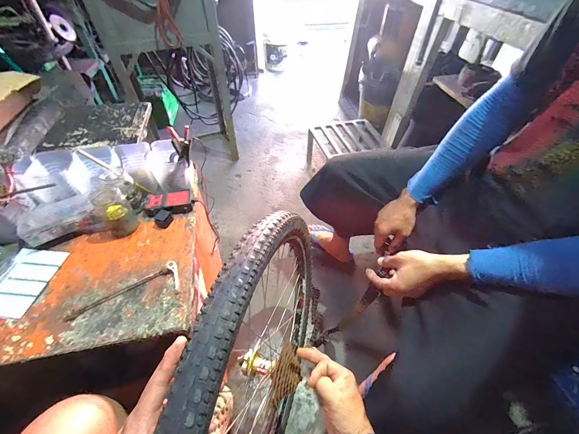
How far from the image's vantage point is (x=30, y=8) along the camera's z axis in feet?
3.35

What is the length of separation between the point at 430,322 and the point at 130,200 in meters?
0.68

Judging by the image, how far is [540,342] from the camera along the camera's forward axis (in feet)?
2.69

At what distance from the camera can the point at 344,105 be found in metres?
2.02

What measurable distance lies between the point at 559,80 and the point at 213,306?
595 mm

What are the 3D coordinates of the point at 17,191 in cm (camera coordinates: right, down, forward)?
(-58.2, -5.4, 58.1)

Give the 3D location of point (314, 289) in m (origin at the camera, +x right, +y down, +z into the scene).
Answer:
(0.090, 0.262, 0.978)

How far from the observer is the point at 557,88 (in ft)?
1.36

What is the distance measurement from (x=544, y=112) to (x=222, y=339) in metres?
0.58

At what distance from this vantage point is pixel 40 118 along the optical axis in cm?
82.5

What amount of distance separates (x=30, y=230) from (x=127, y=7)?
0.92m

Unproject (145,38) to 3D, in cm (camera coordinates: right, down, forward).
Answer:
(-60.1, -74.8, 113.6)

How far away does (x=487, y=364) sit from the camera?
1.416ft

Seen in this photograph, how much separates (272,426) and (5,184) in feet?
2.73

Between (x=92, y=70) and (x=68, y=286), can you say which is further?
(x=92, y=70)

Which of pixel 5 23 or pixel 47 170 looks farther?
pixel 5 23

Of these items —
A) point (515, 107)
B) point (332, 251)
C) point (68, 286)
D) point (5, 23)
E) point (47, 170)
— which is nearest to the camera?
point (515, 107)

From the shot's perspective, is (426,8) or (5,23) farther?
(5,23)

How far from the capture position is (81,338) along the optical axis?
46.9 centimetres

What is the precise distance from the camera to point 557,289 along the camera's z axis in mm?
411

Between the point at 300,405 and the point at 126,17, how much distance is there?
58.37 inches

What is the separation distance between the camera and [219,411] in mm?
731

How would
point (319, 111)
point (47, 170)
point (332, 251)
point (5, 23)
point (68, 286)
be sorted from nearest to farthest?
1. point (68, 286)
2. point (47, 170)
3. point (332, 251)
4. point (5, 23)
5. point (319, 111)
